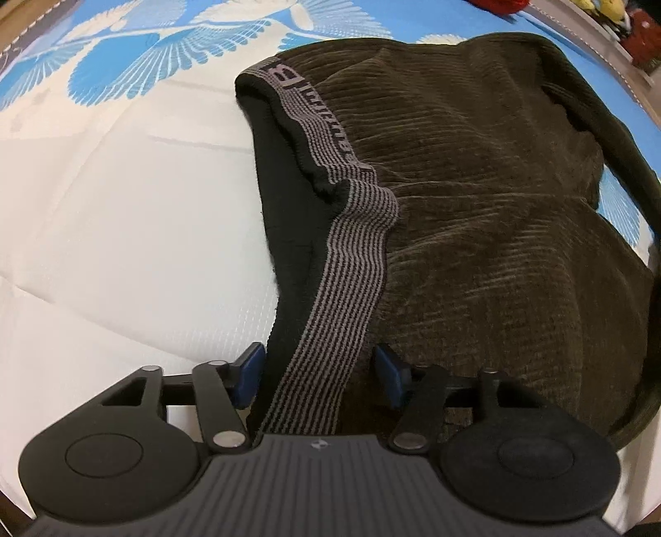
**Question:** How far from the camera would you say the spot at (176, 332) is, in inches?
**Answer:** 6.6in.

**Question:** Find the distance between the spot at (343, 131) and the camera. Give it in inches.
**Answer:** 8.2in.

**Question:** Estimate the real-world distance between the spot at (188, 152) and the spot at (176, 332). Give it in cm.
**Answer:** 13.6cm.

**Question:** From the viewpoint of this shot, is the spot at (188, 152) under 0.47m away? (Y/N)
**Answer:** Y.

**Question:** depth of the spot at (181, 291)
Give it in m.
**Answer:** 0.176m.

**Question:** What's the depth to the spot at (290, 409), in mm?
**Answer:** 137mm.

